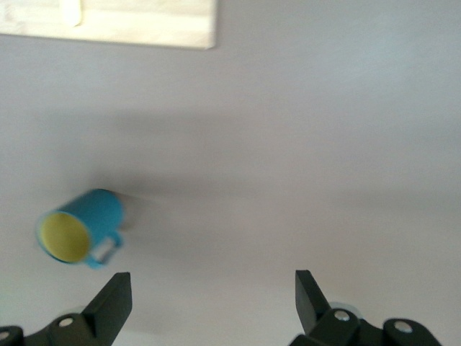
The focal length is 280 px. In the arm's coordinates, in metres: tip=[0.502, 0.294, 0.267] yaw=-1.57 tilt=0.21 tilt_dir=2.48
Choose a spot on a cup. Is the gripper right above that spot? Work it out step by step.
Cup: at (70, 231)
Spot straight below the gripper: (246, 164)
Error right in the image ≈ -0.253 m
Error up in the image ≈ -0.087 m
Image right, in the arm's axes = (cos(yaw), sin(yaw)) = (cos(-1.57), sin(-1.57)) = (0.001, -1.000)
Image up, in the arm's axes = (-sin(yaw), cos(yaw)) = (1.000, 0.001)
Move = error right · image right + error up · image up = -0.253 · (0.001, -1.000) + (-0.087) · (1.000, 0.001) = (-0.087, 0.253) m
Goal = tip + move = (0.502, 0.294) + (-0.087, 0.253) = (0.415, 0.547) m
Length of the move = √((-0.087)² + 0.253²) = 0.268 m
Lined up (within 0.02 m)? 0.268 ≥ 0.02, so no
